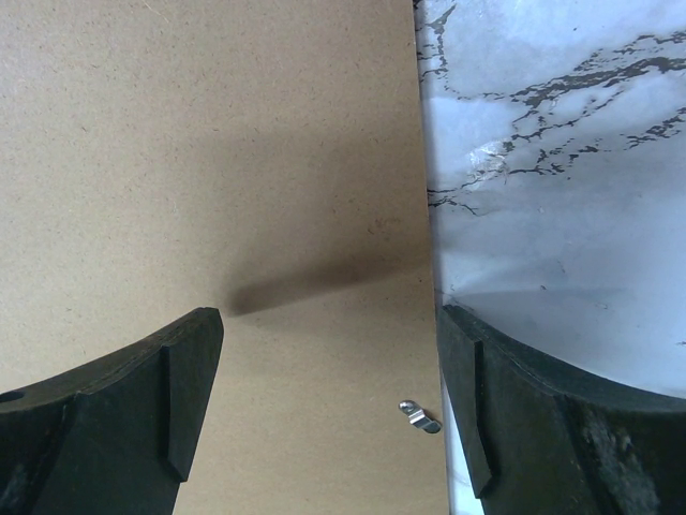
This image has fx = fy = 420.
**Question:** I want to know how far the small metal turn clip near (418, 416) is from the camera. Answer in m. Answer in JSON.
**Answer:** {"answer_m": 0.183}

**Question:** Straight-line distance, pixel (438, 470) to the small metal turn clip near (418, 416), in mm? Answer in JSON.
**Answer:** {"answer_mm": 35}

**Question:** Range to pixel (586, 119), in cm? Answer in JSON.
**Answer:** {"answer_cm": 9.7}

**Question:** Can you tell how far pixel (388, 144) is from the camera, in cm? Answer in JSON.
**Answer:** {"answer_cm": 12.3}

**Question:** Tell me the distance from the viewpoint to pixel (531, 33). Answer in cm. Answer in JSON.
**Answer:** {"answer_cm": 9.4}

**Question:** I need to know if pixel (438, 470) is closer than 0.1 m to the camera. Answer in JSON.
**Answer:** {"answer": false}

